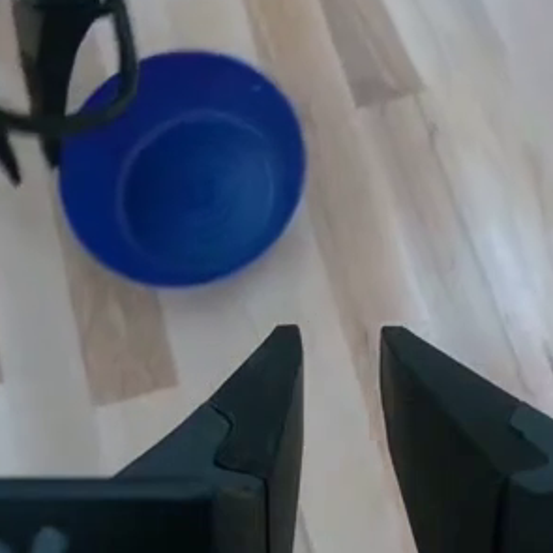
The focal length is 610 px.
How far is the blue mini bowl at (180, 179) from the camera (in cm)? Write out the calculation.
Actual size ≈ 12.7 cm
Edge pixels: (101, 262), (272, 86)
Apparent size = √((272 - 101)² + (262 - 86)²) = 245 px
Depth = focal length · actual size / apparent size = 610 · 12.7 / 245 = 31.6 cm
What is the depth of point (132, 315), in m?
0.318
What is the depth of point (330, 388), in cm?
30.1
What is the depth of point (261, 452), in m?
0.063
